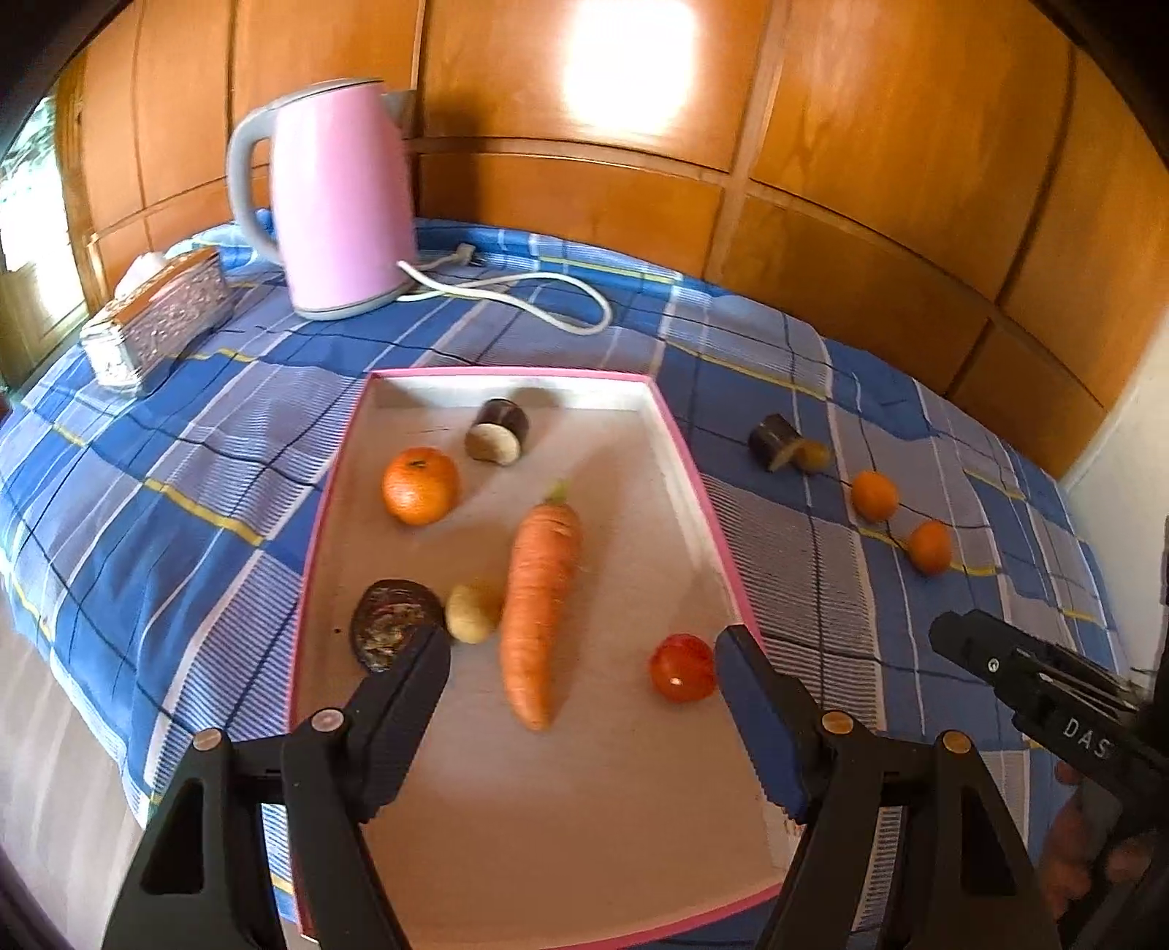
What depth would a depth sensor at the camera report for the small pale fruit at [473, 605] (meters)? 0.174 m
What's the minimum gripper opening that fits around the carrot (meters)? 0.024 m
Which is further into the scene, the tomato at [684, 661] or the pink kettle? the pink kettle
